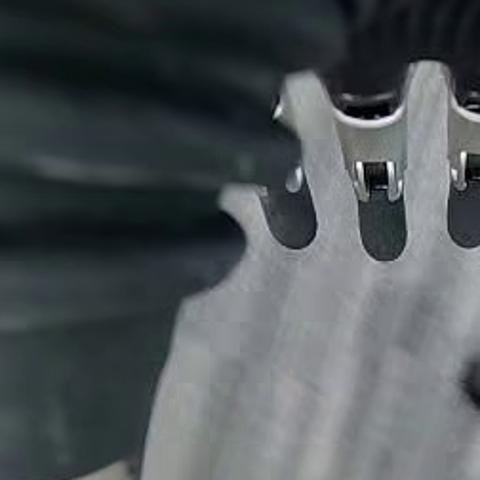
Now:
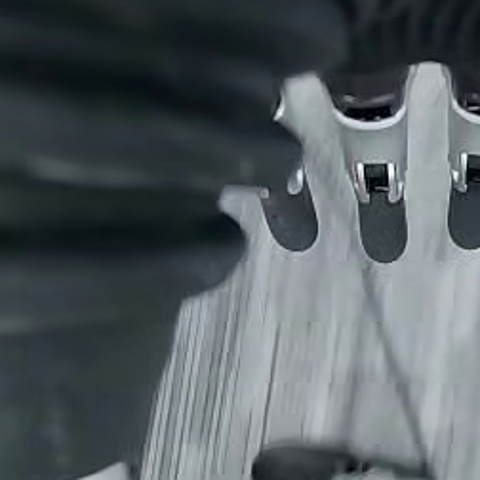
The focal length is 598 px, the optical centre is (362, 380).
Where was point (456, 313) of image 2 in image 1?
out of view
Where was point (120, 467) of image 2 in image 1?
on the gripper
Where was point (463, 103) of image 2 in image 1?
on the gripper
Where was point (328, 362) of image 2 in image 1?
out of view
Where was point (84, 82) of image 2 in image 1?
on the gripper
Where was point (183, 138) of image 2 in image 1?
on the gripper
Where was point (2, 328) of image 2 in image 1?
on the gripper
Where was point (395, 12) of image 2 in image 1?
on the gripper
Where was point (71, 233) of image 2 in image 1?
on the gripper
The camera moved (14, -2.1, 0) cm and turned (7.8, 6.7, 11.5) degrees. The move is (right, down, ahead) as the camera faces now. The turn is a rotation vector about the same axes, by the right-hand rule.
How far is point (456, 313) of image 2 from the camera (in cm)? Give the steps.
In image 1: out of view, so can't triangulate
Depth ≈ 61.5 cm
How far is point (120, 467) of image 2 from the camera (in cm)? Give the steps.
In image 1: it moves with the camera, so can't triangulate
Depth ≈ 7.0 cm
